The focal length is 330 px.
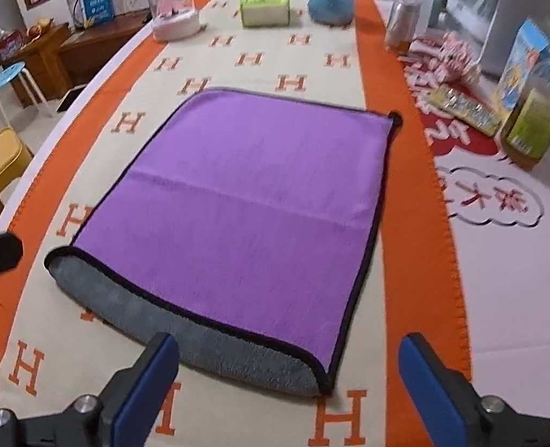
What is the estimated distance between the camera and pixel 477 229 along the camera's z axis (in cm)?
30.9

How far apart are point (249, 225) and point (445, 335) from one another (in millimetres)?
207

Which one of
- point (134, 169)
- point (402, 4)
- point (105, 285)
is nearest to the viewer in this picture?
point (105, 285)

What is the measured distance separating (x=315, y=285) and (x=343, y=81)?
337 mm

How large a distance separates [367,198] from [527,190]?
242 mm

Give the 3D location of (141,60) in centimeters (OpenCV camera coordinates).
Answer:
(-25.9, -31.9, 54.8)

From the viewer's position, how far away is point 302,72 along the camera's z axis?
1.582ft

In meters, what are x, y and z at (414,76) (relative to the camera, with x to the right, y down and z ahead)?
(0.233, -0.254, 0.485)

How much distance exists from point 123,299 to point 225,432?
0.464 feet

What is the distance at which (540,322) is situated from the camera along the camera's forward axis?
243 millimetres

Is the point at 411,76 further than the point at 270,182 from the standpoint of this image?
Yes

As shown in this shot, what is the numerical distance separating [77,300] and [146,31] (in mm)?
662

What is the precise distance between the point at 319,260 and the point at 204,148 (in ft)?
0.636

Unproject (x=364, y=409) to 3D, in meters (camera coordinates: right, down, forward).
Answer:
(0.068, 0.142, 0.217)

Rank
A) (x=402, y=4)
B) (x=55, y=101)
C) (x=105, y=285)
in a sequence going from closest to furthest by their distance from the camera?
1. (x=105, y=285)
2. (x=402, y=4)
3. (x=55, y=101)

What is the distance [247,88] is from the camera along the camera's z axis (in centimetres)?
45.9

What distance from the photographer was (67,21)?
1785mm

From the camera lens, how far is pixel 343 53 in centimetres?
52.5

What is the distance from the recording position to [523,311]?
0.827 feet

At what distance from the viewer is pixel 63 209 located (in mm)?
343

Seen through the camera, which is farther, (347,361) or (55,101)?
(55,101)

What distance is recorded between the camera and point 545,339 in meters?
0.232

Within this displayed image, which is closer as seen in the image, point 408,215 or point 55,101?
point 408,215
